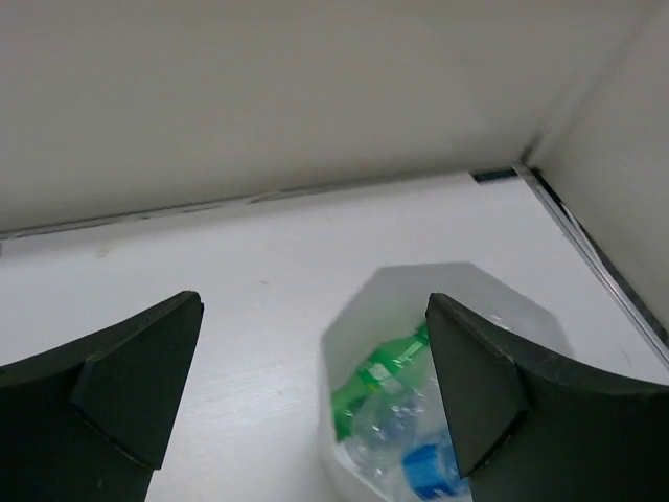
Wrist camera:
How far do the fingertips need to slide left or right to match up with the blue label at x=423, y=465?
Probably 0.092 m to the right.

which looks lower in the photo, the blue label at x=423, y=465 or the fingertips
In the photo, the blue label at x=423, y=465 appears lower than the fingertips.

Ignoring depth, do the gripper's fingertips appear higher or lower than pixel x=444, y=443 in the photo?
In the photo, the gripper's fingertips appear higher than pixel x=444, y=443.

